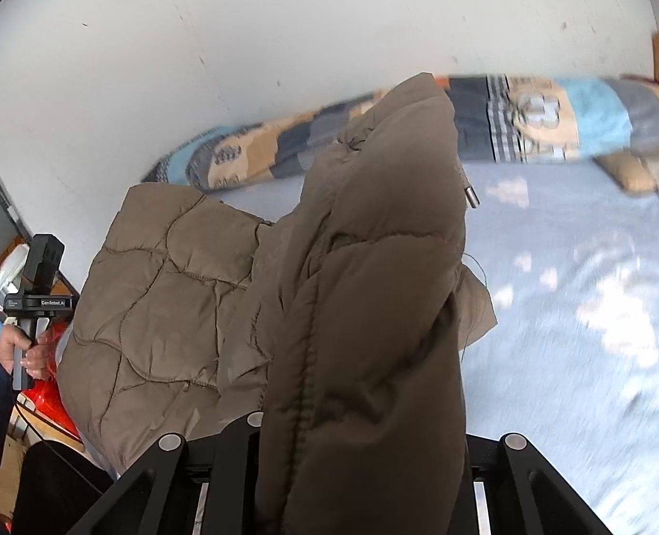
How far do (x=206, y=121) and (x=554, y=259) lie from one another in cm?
143.0

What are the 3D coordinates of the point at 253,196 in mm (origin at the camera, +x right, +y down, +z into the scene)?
(-212, -199, 791)

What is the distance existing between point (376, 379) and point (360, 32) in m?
1.135

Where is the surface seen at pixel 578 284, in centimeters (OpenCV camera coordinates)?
(29.0, 1.5, 25.3)

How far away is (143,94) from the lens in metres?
0.906

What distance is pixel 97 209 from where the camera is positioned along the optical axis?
2.701 ft

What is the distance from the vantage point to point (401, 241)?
84mm

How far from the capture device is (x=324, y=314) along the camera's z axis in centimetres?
8.1

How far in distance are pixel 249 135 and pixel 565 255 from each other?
90.1cm

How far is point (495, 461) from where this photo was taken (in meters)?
0.058

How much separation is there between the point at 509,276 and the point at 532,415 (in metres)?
0.174

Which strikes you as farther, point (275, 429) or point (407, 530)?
point (275, 429)

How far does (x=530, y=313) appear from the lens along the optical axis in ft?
0.848

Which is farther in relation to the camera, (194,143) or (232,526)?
(194,143)

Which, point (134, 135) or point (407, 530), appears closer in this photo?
point (407, 530)

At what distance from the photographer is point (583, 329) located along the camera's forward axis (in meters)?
0.214

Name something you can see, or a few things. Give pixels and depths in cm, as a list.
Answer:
- patchwork pillow (558, 118): 36.2 cm

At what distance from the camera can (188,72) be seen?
1062 millimetres
